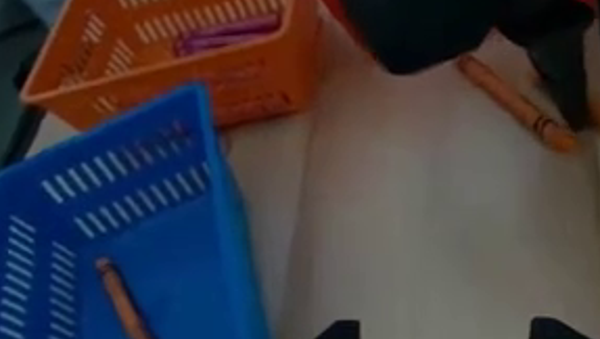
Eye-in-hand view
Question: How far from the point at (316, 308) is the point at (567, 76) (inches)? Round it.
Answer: 5 in

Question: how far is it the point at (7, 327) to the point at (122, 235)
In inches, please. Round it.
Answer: 3 in

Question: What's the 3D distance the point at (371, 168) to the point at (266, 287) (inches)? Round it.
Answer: 3 in

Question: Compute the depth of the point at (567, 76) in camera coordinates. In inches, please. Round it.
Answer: 10 in

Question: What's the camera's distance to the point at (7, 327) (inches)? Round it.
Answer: 11 in

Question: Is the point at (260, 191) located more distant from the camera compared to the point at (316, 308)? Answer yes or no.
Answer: Yes

